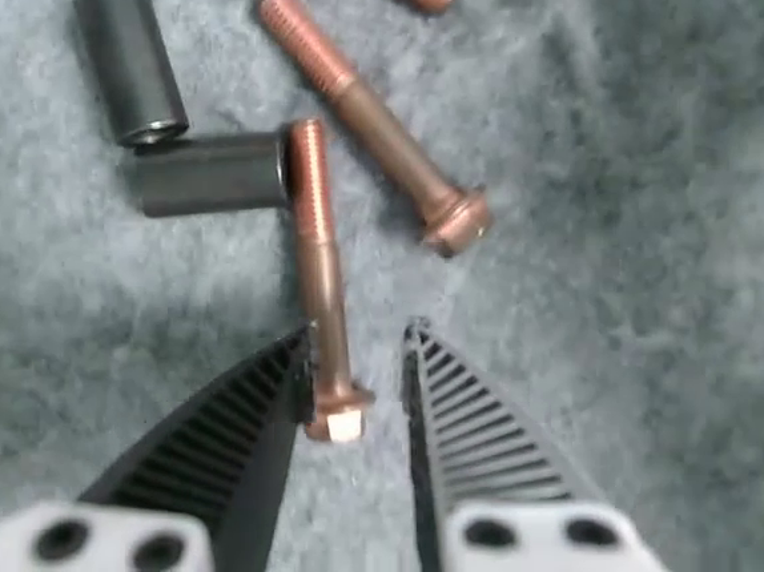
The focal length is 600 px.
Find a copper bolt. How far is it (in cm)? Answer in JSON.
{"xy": [454, 213], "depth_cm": 13.8}
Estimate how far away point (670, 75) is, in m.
0.143
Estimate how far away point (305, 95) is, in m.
0.147
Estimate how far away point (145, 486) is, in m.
0.085
